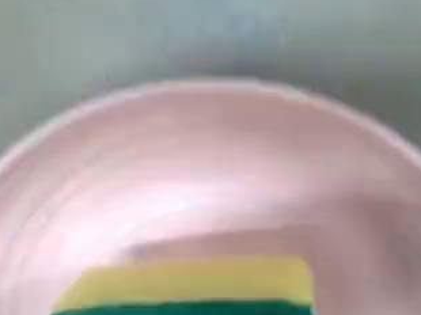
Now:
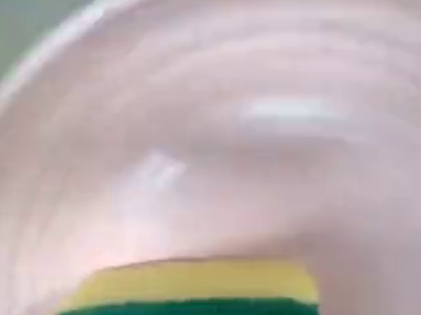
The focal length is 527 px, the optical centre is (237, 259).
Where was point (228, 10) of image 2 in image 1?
[158, 117]
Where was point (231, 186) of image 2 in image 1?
[169, 245]
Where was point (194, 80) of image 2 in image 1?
[136, 164]
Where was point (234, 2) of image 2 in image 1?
[161, 112]
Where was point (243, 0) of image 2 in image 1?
[169, 111]
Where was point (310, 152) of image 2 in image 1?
[232, 220]
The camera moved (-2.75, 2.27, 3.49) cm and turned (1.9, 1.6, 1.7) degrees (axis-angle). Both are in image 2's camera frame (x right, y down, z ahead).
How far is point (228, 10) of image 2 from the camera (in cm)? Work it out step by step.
Same point in image 1: (158, 117)
Lens distortion: small
Corrected for the turn = (158, 117) rotated by (-1.9, -1.6, -1.7) degrees = (140, 138)
Shift in y = 138 - 10 = 128 px
Pixels from centre = 138 - 259 = -121 px
Depth = (focal length · move down - pixels from centre · move ahead) / shift = (527 · 2.27 - (-121) · 3.49) / 128 = (1196.29 - (-422.29)) / 128 = 1618.58 / 128 = 12.6 cm
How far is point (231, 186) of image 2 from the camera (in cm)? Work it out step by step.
Same point in image 1: (169, 245)
Lens distortion: small
Corrected for the turn = (169, 245) rotated by (-1.9, -1.6, -1.7) degrees = (154, 265)
Shift in y = 265 - 186 = 79 px
Pixels from centre = 265 - 259 = 6 px
Depth = (focal length · move down - pixels from centre · move ahead) / shift = (527 · 2.27 - 6 · 3.49) / 79 = (1196.29 - 20.94) / 79 = 1175.35 / 79 = 14.9 cm
